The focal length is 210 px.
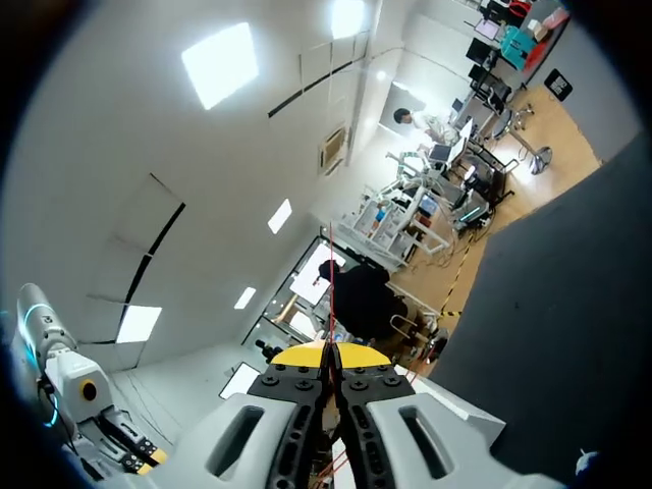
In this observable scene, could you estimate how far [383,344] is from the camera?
161.6cm

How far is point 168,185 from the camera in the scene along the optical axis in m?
1.356

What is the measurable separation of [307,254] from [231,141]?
171.79 inches

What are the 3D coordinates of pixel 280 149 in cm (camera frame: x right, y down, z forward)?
(-66.8, -131.7, 256.0)

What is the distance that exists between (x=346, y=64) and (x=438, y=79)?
243.7 cm

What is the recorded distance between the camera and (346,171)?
17.120 ft

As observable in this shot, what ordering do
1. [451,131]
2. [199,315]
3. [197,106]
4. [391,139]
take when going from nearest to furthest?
[197,106]
[451,131]
[199,315]
[391,139]

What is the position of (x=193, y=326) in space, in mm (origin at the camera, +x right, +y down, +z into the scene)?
(-2380, 1328, 2968)

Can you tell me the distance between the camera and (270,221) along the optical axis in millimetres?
3646

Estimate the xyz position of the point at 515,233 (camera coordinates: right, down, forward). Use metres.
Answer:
(0.478, -0.040, 0.402)

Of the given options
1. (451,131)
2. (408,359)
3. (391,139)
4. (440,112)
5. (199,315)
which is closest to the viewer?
(408,359)

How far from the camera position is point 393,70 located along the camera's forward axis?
11.298 feet

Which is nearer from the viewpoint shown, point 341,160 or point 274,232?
point 274,232

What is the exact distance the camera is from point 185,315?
2609 mm

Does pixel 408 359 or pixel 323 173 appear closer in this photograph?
pixel 408 359

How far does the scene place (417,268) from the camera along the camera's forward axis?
11.845ft

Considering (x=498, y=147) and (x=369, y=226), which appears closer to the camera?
(x=498, y=147)

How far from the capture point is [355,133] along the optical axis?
4.201 meters

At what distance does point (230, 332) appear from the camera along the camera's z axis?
4.925m

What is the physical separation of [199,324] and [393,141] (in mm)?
6452

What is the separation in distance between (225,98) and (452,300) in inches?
110.33

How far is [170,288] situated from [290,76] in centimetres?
278.3

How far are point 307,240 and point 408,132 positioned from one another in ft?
13.659
